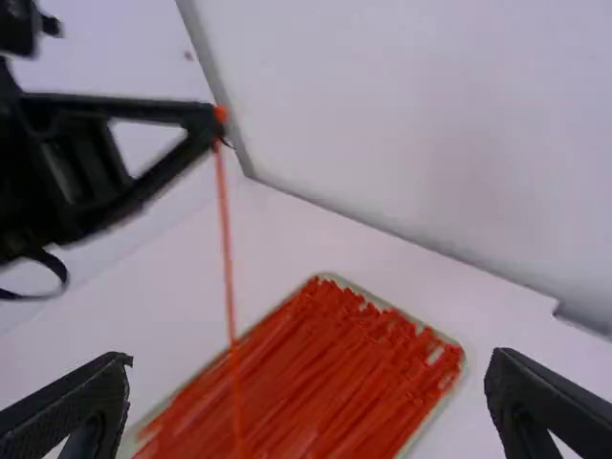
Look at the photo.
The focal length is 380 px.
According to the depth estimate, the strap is one hundred sixty-four millimetres from the camera.
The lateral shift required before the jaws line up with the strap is one hundred eighteen millimetres left.
